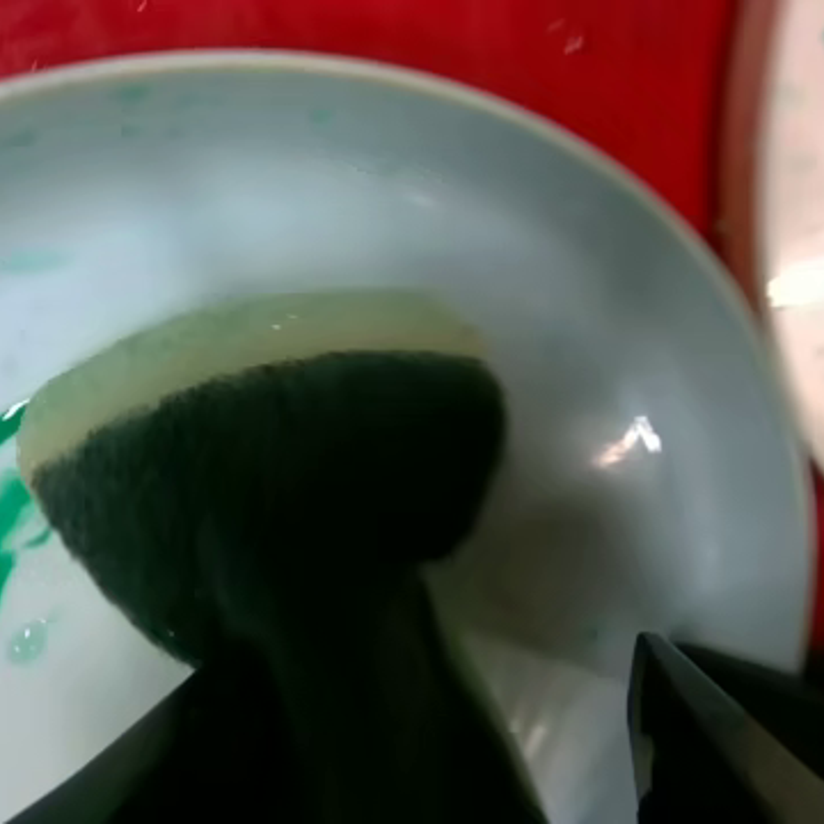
Lining the jaws up with the white plate at 108,193 requires a translation of 4.0 centimeters left and 5.7 centimeters up.
The white plate at 108,193 lies ahead of the gripper tips, along the gripper axis, by 1.9 centimeters.
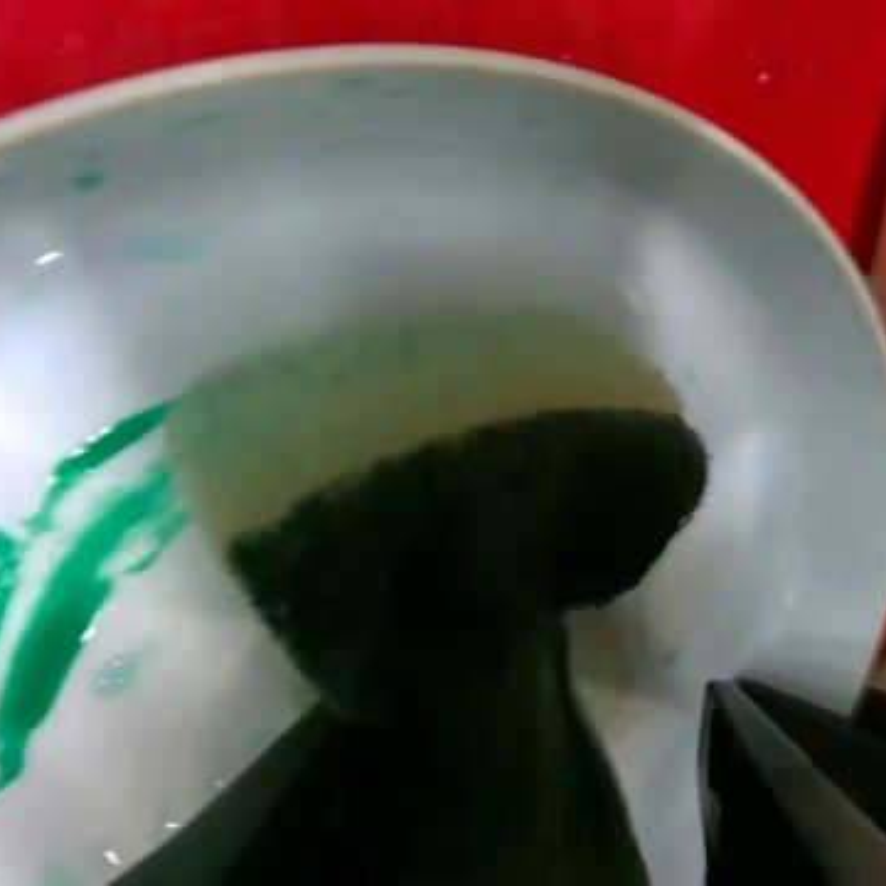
Lining the jaws up with the white plate at 237,200 requires a translation of 3.0 centimeters left and 5.9 centimeters up.
The white plate at 237,200 lies ahead of the gripper tips, along the gripper axis, by 1.5 centimeters.
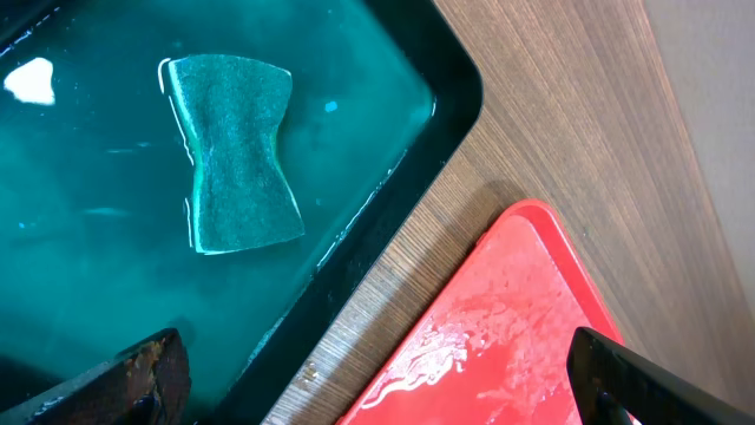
Lining the jaws up with the green sponge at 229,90 requires a translation of 6.6 centimeters left and 4.7 centimeters up.
The green sponge lies ahead of the gripper tips, along the gripper axis, by 10.7 centimeters.
